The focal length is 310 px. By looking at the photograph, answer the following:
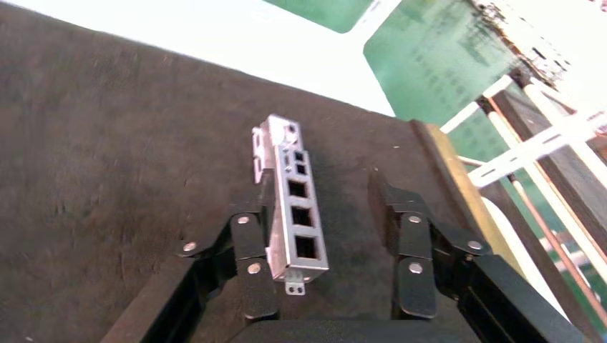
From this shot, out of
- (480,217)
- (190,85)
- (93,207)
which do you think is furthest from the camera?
(480,217)

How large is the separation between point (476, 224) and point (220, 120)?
0.966 feet

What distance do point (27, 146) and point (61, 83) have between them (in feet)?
0.172

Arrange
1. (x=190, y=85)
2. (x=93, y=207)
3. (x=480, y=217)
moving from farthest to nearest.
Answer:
(x=480, y=217) → (x=190, y=85) → (x=93, y=207)

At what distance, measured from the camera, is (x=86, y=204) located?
0.551ft

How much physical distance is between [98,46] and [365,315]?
277mm

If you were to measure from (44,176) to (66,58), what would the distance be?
9.3 centimetres

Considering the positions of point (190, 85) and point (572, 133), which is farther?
point (572, 133)

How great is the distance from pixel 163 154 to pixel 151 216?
0.046 meters

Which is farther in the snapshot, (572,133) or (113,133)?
(572,133)

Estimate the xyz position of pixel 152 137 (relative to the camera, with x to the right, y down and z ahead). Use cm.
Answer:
(-10.3, -2.6, 21.0)

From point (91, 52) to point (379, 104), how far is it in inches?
24.74

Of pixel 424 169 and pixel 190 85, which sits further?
pixel 424 169

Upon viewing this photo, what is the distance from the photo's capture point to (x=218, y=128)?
9.63 inches

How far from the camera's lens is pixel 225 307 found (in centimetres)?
17.8

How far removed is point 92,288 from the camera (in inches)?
5.94

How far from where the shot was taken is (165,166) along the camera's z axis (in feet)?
0.666

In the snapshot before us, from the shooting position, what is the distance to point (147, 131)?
21.1cm

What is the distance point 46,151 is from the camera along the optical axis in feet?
0.564

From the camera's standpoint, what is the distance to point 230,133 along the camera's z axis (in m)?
0.247

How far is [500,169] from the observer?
0.458 metres

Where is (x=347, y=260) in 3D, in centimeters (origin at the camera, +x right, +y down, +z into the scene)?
(3.4, 6.6, 24.2)

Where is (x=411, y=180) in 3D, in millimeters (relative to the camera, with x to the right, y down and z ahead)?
(118, 6, 344)
